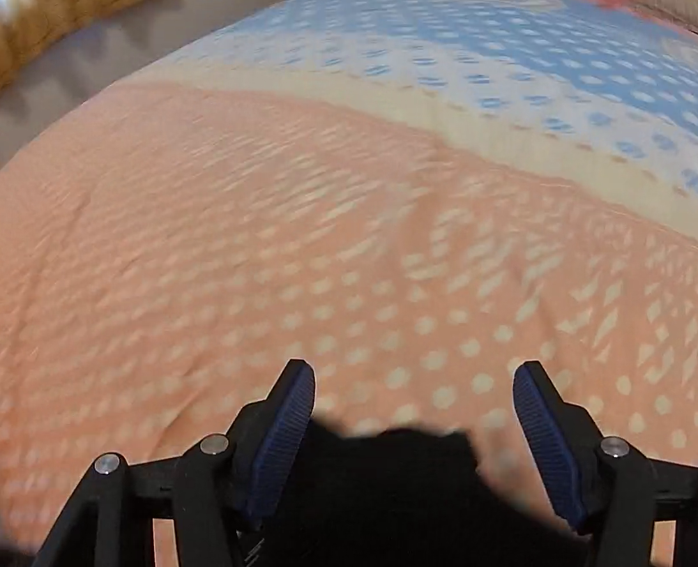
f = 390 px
More than 220 centimeters between the camera and the spot at (x=177, y=45)? Yes or no?
no

Measure how much further back the spot at (x=92, y=279) is relative to the black pants seen at (x=407, y=494). Give it in cm. A rough figure will do.
12

What is the depth value of the spot at (x=94, y=278) in cm? A rough figure will do.
26

